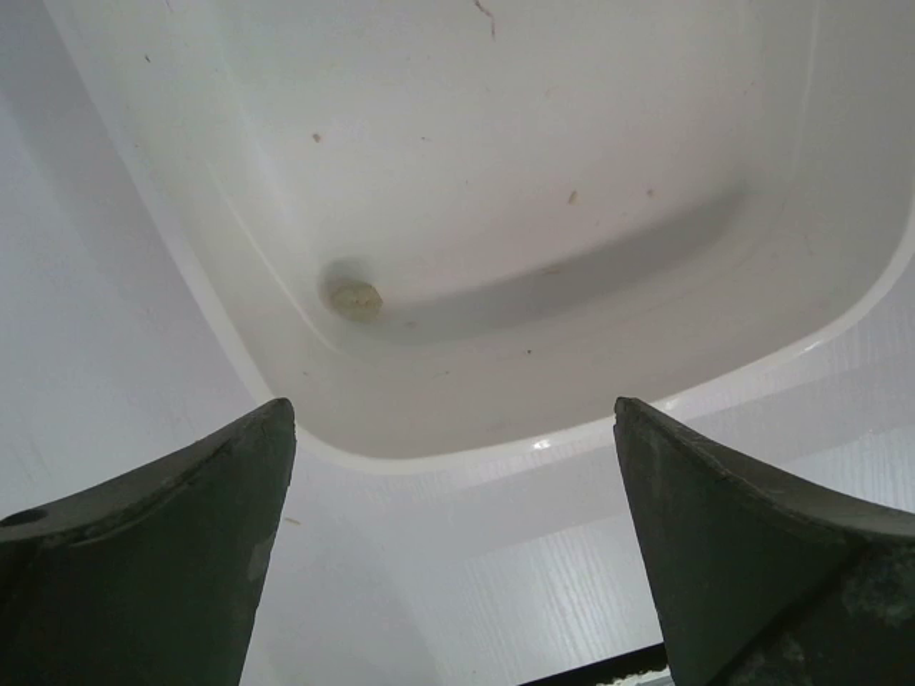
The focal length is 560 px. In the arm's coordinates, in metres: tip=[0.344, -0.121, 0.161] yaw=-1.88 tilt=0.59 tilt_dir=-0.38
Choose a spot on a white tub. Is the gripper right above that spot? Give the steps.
White tub: at (595, 200)
Spot straight below the gripper: (443, 302)
Error right in the picture ≈ 0.075 m
Error up in the picture ≈ 0.050 m
Picture right, in the arm's axes = (cos(yaw), sin(yaw)) = (cos(-1.88), sin(-1.88)) = (-0.304, -0.953)
Picture up, in the arm's axes = (-sin(yaw), cos(yaw)) = (0.953, -0.304)
Move = error right × picture right + error up × picture up = 0.075 × (-0.304, -0.953) + 0.050 × (0.953, -0.304) = (0.025, -0.087) m
Goal = tip + move = (0.344, -0.121) + (0.025, -0.087) = (0.369, -0.208) m
Distance to move = √(0.025² + (-0.087)²) = 0.091 m
Lined up (within 0.02 m)? 0.091 ≥ 0.02, so no
